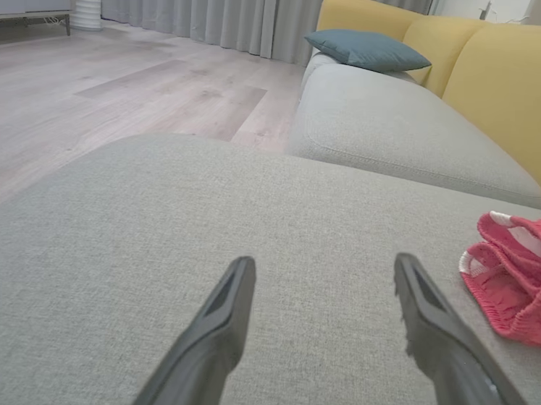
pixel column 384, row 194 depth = 42 centimetres
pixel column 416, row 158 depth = 68 centimetres
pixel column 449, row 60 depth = 158 centimetres
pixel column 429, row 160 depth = 68 centimetres
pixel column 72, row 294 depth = 24 centimetres
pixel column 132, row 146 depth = 47 centimetres
